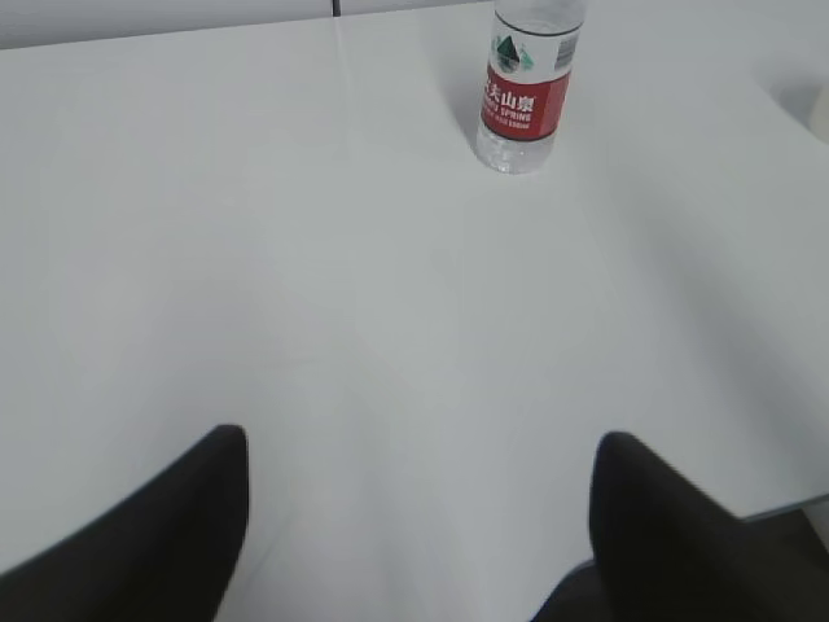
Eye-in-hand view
Compute the distance along the gripper's forward axis from the finger tips to the bottle @ (x=536, y=31). No need to be exact. Spell it out.
Answer:
thirty-six centimetres
I need to line up with the bottle @ (x=536, y=31). How far sideways? No need to be exact. Spell it out.
Answer:
right eight centimetres
I want to point straight at the bottle @ (x=536, y=31). In my camera view, up or down?
Answer:
up
